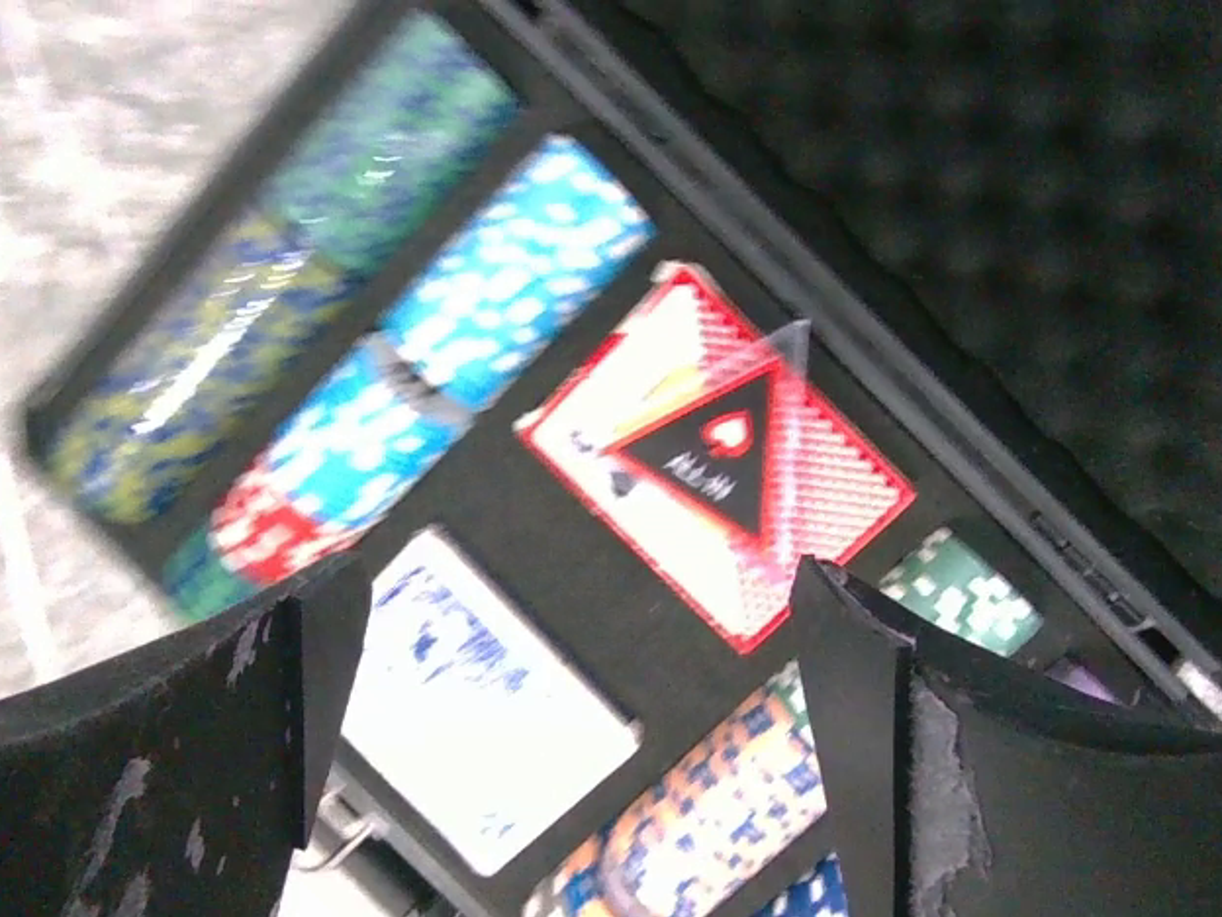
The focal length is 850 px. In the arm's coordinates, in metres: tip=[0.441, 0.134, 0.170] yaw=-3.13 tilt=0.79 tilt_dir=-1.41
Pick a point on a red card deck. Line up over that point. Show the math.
Red card deck: pixel (719, 457)
Where the gripper would land: (645, 501)
Gap right in the picture ≈ 0.021 m
Gap up in the picture ≈ 0.014 m
Picture right, in the arm's axes = (cos(yaw), sin(yaw)) = (cos(-3.13), sin(-3.13)) = (-1.000, -0.012)
Picture up, in the arm's axes = (-sin(yaw), cos(yaw)) = (0.012, -1.000)
Move = gap right * picture right + gap up * picture up = 0.021 * (-1.000, -0.012) + 0.014 * (0.012, -1.000) = (-0.021, -0.014) m
Target = tip + move = (0.441, 0.134) + (-0.021, -0.014) = (0.420, 0.120) m
Length of the move = sqrt((-0.021)^2 + (-0.014)^2) = 0.025 m
Lined up already (within 0.02 m)? 0.025 >= 0.02, so no
